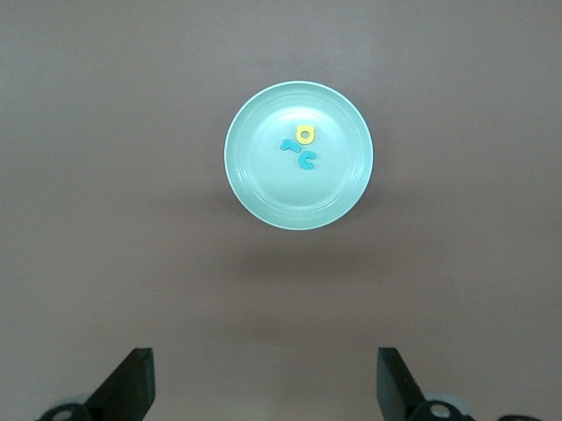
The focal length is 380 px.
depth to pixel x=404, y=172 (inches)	20.6
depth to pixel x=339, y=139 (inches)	20.2
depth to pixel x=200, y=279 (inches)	23.0
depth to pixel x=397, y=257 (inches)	21.8
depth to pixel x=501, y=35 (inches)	18.7
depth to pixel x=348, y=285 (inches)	22.5
